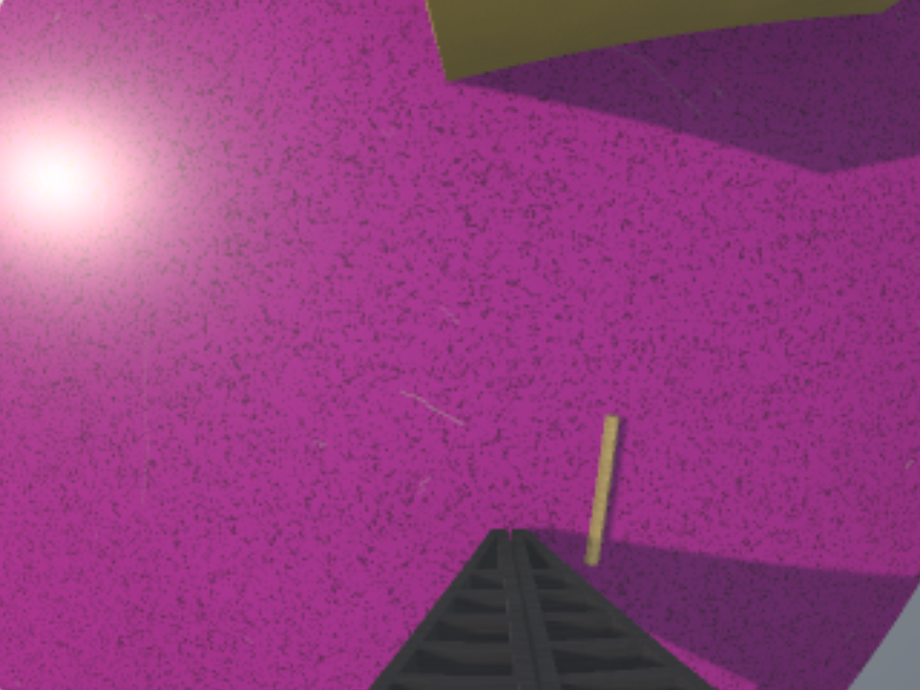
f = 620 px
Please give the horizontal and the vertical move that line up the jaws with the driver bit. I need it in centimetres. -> 2.2cm right; 1.3cm up.
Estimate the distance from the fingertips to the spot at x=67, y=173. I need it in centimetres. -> Approximately 15.2cm.
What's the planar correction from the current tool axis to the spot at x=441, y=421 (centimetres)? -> 1.6cm left; 2.8cm up.
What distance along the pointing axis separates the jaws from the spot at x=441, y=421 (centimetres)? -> Approximately 0.8cm.
